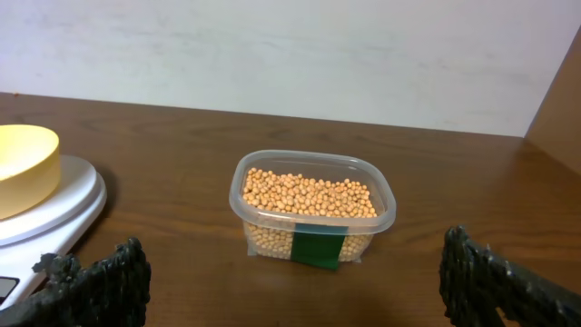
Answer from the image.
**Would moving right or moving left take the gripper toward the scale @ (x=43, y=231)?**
Left

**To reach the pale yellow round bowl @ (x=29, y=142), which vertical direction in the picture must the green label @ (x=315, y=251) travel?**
Up

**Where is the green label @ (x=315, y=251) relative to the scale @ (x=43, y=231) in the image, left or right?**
Right

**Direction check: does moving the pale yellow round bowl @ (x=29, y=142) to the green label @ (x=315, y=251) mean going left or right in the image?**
Right

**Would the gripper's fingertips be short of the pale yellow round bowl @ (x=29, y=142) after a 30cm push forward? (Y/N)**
N

